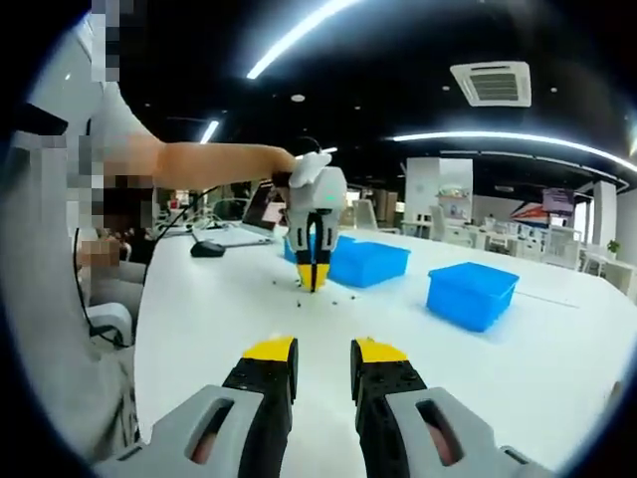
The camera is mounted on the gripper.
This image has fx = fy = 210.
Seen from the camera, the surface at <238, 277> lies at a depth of 374 mm.
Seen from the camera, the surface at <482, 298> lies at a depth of 200 mm.
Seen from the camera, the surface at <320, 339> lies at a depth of 209 mm.
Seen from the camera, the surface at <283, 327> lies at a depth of 227 mm.
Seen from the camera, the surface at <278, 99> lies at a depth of 2827 mm.
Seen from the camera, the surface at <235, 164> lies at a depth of 295 mm.
